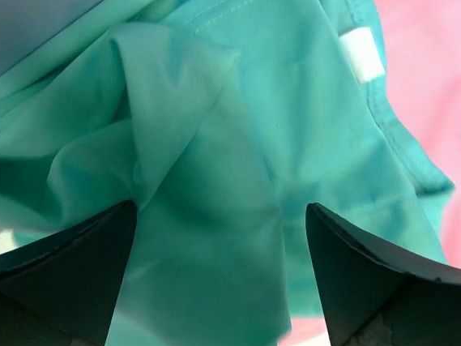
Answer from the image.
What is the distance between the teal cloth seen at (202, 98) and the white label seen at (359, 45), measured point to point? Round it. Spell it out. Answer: nine centimetres
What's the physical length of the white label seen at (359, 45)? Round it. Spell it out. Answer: three centimetres
